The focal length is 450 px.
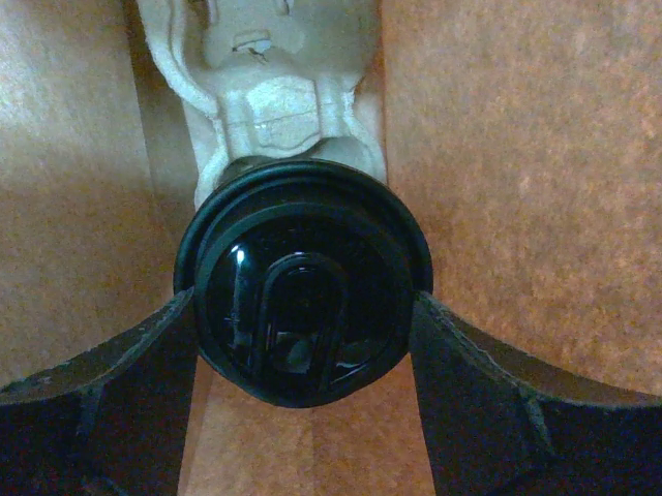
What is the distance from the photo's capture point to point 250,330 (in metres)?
0.14

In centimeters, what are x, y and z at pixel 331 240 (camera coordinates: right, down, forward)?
(0.0, -0.2, 14.0)

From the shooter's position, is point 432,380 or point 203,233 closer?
point 432,380

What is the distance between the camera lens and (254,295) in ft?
0.46

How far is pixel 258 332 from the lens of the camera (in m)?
0.14

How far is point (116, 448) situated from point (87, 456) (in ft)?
0.03

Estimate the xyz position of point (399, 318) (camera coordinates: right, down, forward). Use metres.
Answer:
(0.022, 0.022, 0.142)

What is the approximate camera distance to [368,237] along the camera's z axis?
14.0 centimetres

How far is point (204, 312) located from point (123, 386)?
0.191 feet

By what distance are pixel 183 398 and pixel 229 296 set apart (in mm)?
35

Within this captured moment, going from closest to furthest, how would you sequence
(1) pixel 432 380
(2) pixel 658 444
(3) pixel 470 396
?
(2) pixel 658 444
(3) pixel 470 396
(1) pixel 432 380

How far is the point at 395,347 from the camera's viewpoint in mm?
146

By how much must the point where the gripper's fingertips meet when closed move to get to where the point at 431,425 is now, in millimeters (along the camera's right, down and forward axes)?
(34, 28, -33)

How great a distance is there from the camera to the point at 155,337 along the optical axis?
9.9 centimetres

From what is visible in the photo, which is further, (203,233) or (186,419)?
(203,233)

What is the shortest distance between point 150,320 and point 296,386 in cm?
5.9

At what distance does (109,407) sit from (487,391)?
0.215 feet

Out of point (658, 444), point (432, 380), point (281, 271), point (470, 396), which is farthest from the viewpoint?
point (281, 271)

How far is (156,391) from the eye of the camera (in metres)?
0.10

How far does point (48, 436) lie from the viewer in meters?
0.06

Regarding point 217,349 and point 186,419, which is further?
point 217,349

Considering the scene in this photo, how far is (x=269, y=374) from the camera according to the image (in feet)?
0.49

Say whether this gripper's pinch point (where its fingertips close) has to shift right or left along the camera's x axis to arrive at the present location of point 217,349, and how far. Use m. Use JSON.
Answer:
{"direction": "left", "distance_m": 0.028}

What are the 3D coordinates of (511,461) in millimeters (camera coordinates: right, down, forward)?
(28, 34, 71)

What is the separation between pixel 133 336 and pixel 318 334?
6.1cm

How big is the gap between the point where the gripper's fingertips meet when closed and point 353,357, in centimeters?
2.5

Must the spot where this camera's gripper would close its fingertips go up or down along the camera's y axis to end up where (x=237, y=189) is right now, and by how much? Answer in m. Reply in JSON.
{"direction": "up", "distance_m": 0.036}
